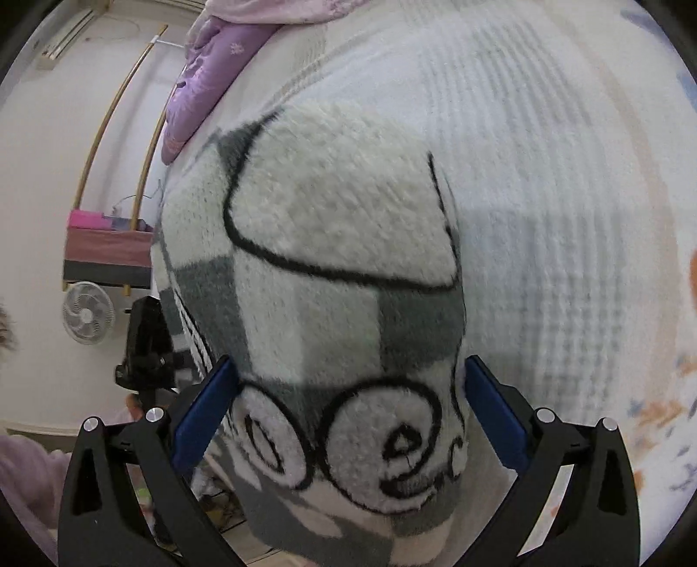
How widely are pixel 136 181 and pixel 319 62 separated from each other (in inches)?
86.60

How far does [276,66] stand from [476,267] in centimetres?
41.1

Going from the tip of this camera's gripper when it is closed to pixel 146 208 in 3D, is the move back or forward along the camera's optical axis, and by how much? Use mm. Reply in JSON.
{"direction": "forward", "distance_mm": 1373}

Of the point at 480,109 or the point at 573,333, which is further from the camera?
the point at 480,109

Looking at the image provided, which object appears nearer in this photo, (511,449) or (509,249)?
(511,449)

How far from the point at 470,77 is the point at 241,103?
1.438ft

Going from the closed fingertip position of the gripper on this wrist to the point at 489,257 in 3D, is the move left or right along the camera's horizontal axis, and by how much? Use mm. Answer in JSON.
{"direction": "right", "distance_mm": 65}

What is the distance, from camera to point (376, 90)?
0.162m

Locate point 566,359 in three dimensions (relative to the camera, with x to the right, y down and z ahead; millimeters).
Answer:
(95, 33, 85)

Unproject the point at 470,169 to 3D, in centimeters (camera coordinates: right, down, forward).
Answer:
(6.3, -5.8, 11.8)

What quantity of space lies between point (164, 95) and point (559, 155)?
9.342ft

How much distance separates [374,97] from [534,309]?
174 millimetres

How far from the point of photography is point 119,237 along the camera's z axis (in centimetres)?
100.5

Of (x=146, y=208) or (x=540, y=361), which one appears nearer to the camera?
(x=540, y=361)

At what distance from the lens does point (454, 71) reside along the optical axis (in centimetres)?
11.9

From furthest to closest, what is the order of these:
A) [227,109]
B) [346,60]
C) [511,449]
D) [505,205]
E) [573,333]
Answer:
[227,109], [346,60], [505,205], [573,333], [511,449]

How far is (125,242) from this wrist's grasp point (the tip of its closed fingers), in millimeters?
1490

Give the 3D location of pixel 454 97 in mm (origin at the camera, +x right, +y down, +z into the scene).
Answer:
(63, -110, 122)

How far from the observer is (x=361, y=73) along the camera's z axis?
0.173m

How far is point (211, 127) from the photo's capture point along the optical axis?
1.673 ft

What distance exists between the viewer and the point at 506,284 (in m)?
0.107

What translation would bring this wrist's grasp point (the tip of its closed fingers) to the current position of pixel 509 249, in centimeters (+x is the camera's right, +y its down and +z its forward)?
(7.2, -5.2, -2.4)

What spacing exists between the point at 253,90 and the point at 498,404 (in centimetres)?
51.4

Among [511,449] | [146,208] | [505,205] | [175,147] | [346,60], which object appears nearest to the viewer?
[511,449]

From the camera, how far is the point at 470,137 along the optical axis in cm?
11.7

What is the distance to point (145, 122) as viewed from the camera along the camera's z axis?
1494 mm

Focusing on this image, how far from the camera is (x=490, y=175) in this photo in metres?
0.111
